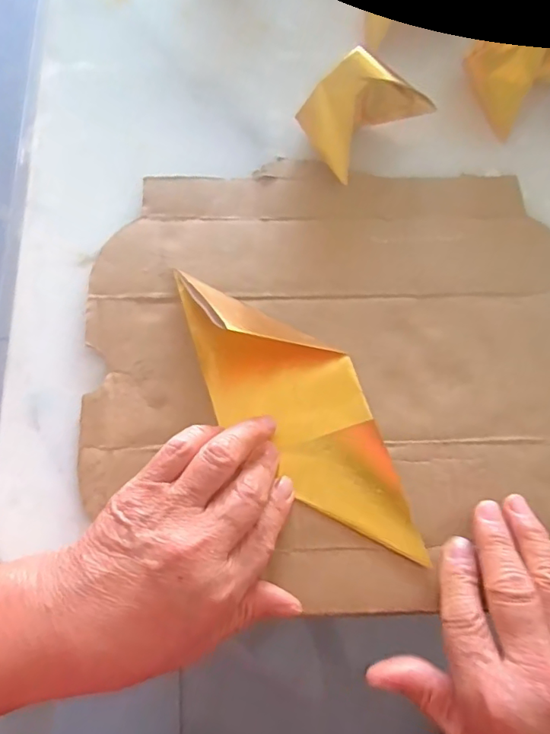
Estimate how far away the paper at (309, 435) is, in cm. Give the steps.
Edge pixels: (183, 309), (422, 539)
True span ≈ 19.5 cm
Span in pixels = √((422 − 183)² + (539 − 309)²) = 332 px
Focal length ≈ 530 px
Depth = focal length × true span / span in pixels = 530 × 19.5 / 332 = 31.1 cm
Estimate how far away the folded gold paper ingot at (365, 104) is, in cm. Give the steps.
Edge pixels: (320, 157), (409, 84)
True span ≈ 7.6 cm
Span in pixels = √((409 − 320)² + (157 − 84)²) = 115 px
Depth = focal length × true span / span in pixels = 530 × 7.6 / 115 = 35.0 cm
